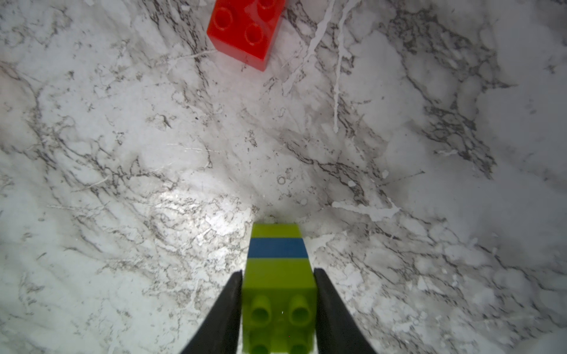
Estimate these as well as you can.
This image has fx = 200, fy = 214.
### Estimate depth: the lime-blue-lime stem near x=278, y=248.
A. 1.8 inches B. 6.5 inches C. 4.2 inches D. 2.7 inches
C. 4.2 inches

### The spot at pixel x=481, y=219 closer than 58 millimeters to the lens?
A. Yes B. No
B. No

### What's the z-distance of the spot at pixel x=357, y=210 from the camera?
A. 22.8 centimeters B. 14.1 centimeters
B. 14.1 centimeters

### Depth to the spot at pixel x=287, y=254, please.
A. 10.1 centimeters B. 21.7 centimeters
A. 10.1 centimeters

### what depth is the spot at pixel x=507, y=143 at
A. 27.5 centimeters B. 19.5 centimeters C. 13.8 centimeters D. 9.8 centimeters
C. 13.8 centimeters

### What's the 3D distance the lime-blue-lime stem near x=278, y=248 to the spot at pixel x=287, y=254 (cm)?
0.7 centimeters

